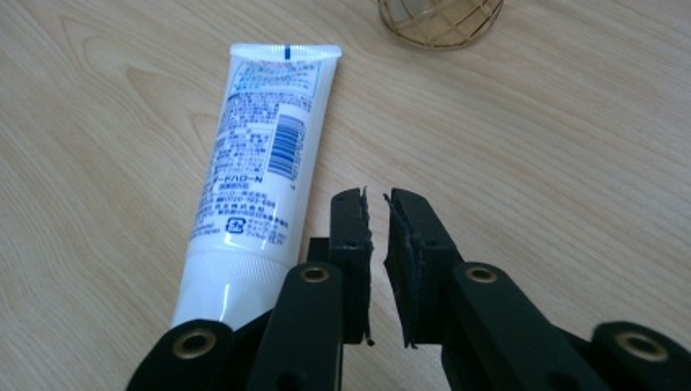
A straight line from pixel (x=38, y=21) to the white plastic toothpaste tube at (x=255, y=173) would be 21.2 cm long.
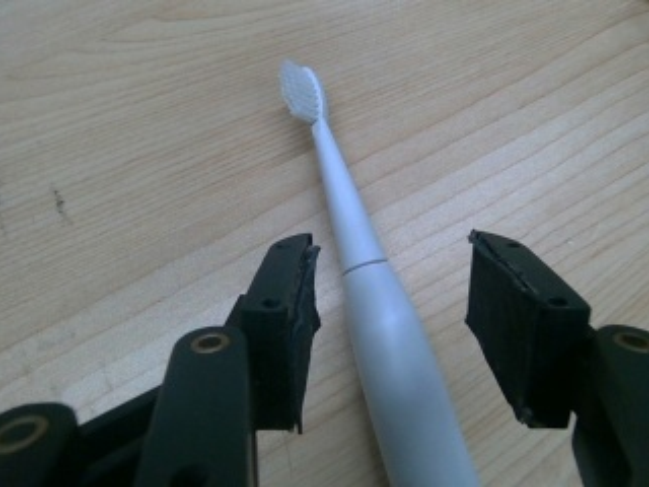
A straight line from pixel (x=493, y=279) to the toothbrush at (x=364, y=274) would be 5.8 cm long.
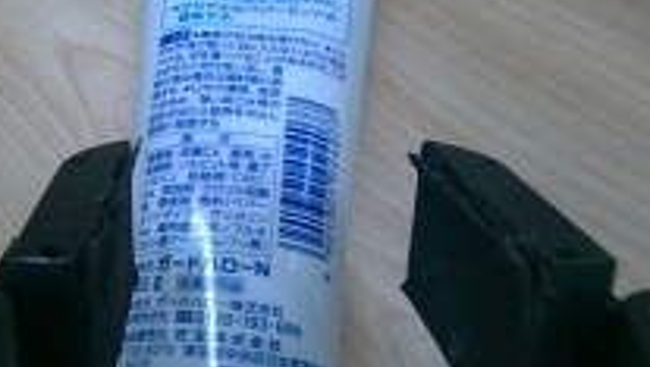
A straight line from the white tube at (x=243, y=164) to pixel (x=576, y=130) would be 8.4 cm long.
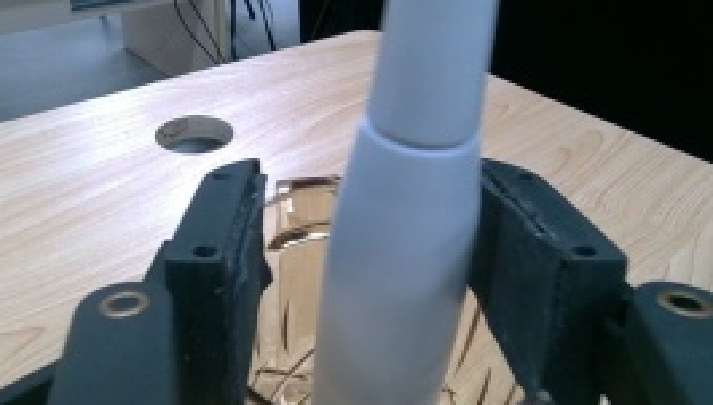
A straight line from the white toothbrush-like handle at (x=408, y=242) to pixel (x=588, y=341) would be 2.6 cm long.
